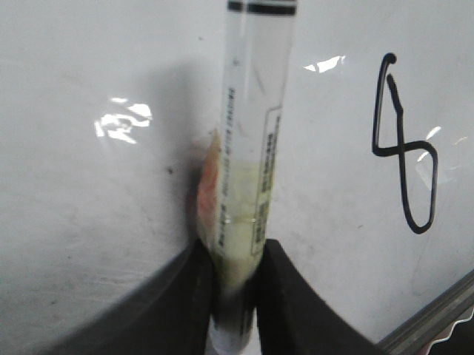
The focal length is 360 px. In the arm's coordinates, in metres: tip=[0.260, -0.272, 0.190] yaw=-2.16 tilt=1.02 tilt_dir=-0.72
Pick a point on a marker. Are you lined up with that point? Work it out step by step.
Marker: pixel (247, 148)
Spot straight below the gripper: (236, 266)
Gap right in the picture ≈ -0.009 m, ignoring height (the point only appears right of the landing spot because of the viewpoint)
Gap up in the picture ≈ 0.012 m
Picture right, in the arm's axes = (cos(yaw), sin(yaw)) = (cos(-2.16), sin(-2.16)) = (-0.556, -0.831)
Picture up, in the arm's axes = (-sin(yaw), cos(yaw)) = (0.831, -0.556)
Move = gap right × picture right + gap up × picture up = -0.009 × (-0.556, -0.831) + 0.012 × (0.831, -0.556) = (0.015, 0.001) m
Goal = tip + move = (0.260, -0.272) + (0.015, 0.001) = (0.275, -0.271) m
Length of the move = √(0.015² + 0.001²) = 0.015 m
Lined up (within 0.02 m)? 0.015 < 0.02, so yes
